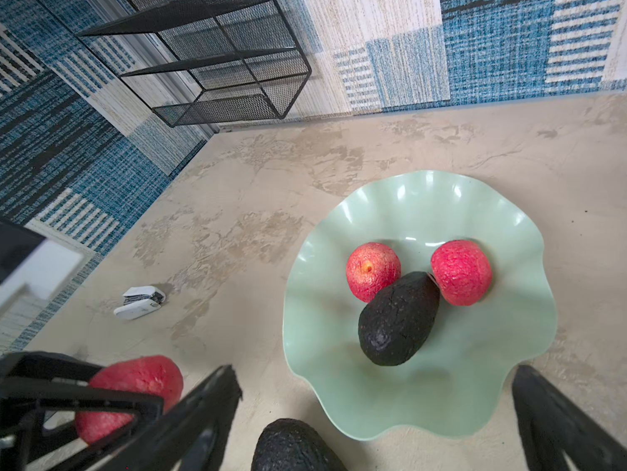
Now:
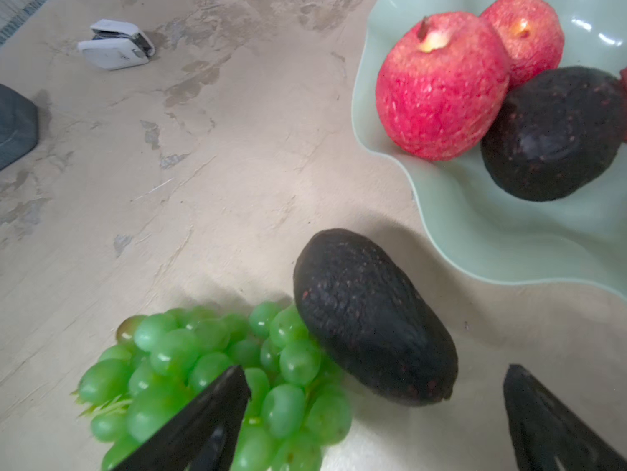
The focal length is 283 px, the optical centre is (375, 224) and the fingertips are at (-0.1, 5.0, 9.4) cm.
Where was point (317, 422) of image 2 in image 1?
out of view
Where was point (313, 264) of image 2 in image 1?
[260, 454]
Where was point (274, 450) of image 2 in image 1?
out of view
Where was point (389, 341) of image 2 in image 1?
out of view
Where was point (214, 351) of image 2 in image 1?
out of view
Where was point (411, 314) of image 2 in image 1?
out of view
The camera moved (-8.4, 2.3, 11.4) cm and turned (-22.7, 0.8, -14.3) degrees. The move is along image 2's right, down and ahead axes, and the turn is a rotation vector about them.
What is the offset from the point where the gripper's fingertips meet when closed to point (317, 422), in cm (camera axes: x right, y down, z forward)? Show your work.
Match in image 1: out of view, so can't triangulate
Depth ≈ 11.4 cm
Right of the camera ≈ -2.3 cm
Down from the camera ≈ 7.5 cm
From the fingertips = (right, down, depth) − fingertips = (-2.3, 7.5, 11.4) − (-0.1, 5.0, 9.4) = (-2.2, 2.5, 2.0) cm
Between the fingers? no
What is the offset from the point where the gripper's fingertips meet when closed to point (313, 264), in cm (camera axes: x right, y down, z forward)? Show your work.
Match in image 1: (260, 454)
Lens distortion: small
Without the rotation = (260, 454) rotated by (22.7, -0.8, 14.3) degrees = (244, 281)
Shift in x = 244 − 313 = -69 px
Pixels from centre = 244 − 375 = -131 px
Depth = (focal length × move right − pixels from centre × move ahead) / shift = (283 × (-8.4) − (-131) × 11.4) / (-69) = (-2377.2 − (-1493.4)) / (-69) = -883.8 / (-69) = 12.8 cm
Right of the camera = (x − centre x) × depth / focal length = (313 − 375) × 12.8 / 283 = -2.8 cm
Down from the camera = (y − centre y) × depth / focal length = (264 − 224) × 12.8 / 283 = 1.8 cm
From the fingertips = (right, down, depth) − fingertips = (-2.8, 1.8, 12.8) − (-0.1, 5.0, 9.4) = (-2.7, -3.2, 3.4) cm
Between the fingers? no
